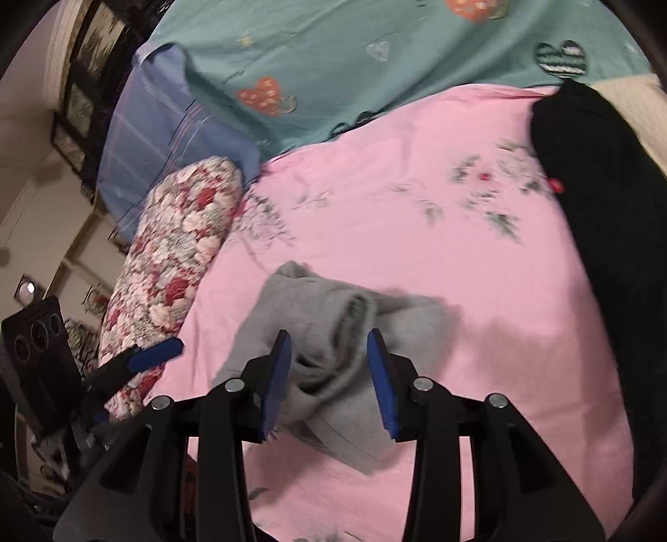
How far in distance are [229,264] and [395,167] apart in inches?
17.97

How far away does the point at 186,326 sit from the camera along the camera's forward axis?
0.59 m

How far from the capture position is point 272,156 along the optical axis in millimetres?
750

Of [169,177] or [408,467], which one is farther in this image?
[169,177]

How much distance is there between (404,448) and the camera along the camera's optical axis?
0.20 metres

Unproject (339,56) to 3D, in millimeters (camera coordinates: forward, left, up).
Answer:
(435, -21, 504)

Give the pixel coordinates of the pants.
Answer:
(334, 309)

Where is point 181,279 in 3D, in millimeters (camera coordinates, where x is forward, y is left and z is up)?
(609, 409, -19)

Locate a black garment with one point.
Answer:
(592, 188)

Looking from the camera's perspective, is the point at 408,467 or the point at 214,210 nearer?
the point at 408,467

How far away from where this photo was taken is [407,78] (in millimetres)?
437

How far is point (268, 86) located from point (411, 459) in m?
0.81

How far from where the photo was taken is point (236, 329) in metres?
0.45

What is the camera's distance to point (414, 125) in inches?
17.27

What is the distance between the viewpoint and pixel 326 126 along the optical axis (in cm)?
63.8

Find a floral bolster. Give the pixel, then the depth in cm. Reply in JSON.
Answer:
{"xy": [174, 258], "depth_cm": 62.1}

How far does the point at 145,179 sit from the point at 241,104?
2.268 ft

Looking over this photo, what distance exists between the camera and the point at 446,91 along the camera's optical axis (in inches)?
16.03

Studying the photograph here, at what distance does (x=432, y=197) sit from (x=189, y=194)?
2.254ft

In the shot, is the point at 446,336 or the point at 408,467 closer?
the point at 408,467

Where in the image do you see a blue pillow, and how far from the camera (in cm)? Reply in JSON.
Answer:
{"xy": [167, 125], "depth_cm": 66.0}
